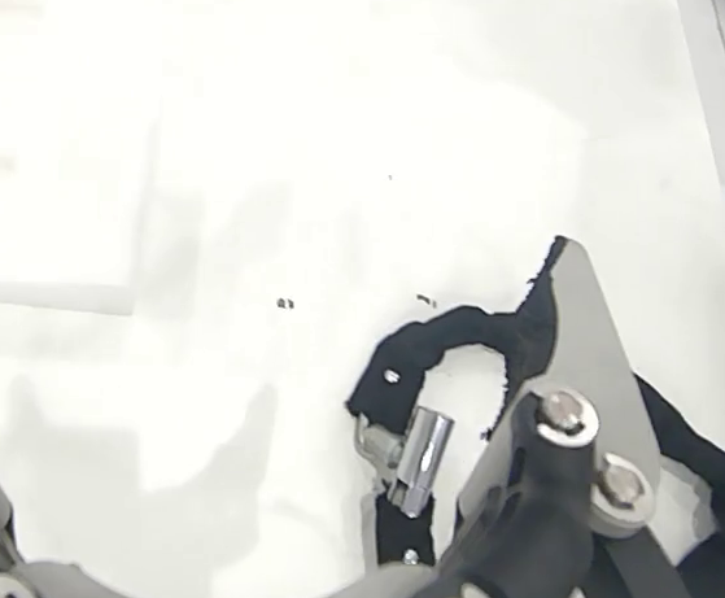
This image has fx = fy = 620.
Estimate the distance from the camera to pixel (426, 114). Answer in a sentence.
It's 40.4 centimetres away.

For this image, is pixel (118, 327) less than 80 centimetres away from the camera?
Yes

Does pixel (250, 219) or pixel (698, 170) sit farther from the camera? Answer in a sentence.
It's pixel (698, 170).

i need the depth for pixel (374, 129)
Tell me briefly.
About 39.0 centimetres.

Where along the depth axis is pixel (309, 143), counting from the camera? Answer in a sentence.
Pixel (309, 143) sits about 37.3 centimetres away.

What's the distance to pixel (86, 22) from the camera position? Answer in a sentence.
That's 31.9 centimetres.

